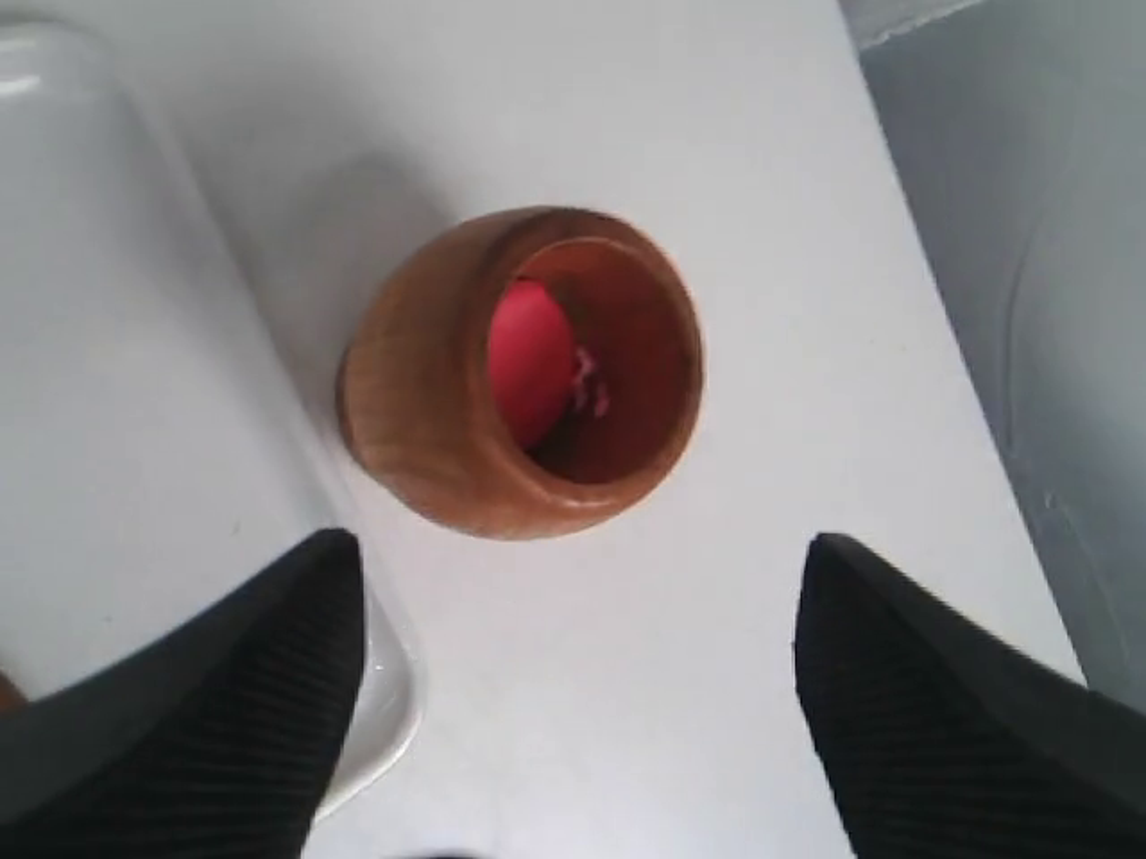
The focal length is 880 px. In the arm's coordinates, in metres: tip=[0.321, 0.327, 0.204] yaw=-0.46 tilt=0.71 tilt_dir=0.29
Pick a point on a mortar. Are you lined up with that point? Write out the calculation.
Mortar: pixel (403, 412)
Going straight down, the gripper lands at: (226, 543)
Gap right in the picture ≈ 0.030 m
Gap up in the picture ≈ 0.041 m
Picture right, in the arm's axes = (cos(yaw), sin(yaw)) = (cos(-0.46), sin(-0.46)) = (0.896, -0.444)
Picture up, in the arm's axes = (-sin(yaw), cos(yaw)) = (0.444, 0.896)
Move = gap right × picture right + gap up × picture up = 0.030 × (0.896, -0.444) + 0.041 × (0.444, 0.896) = (0.045, 0.023) m
Goal = tip + move = (0.321, 0.327) + (0.045, 0.023) = (0.366, 0.350) m
Length of the move = √(0.045² + 0.023²) = 0.051 m
Lined up (within 0.02 m)? 0.051 ≥ 0.02, so no
